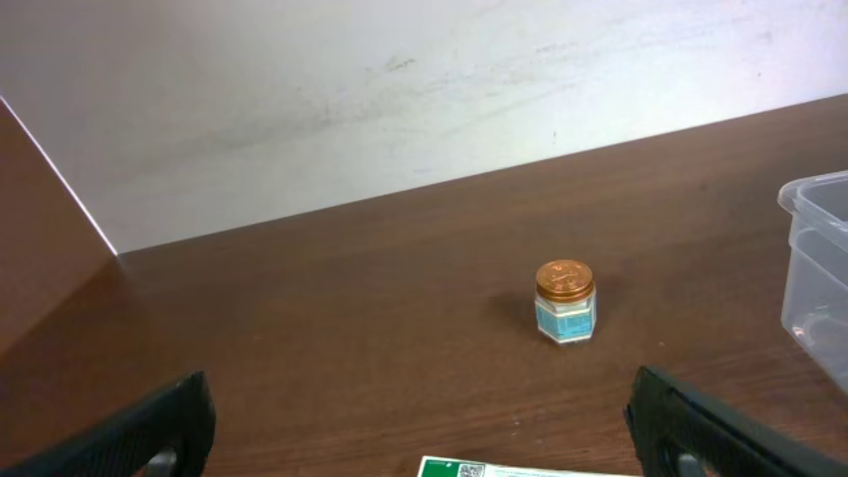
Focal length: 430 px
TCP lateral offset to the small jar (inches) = 3.9 to the right
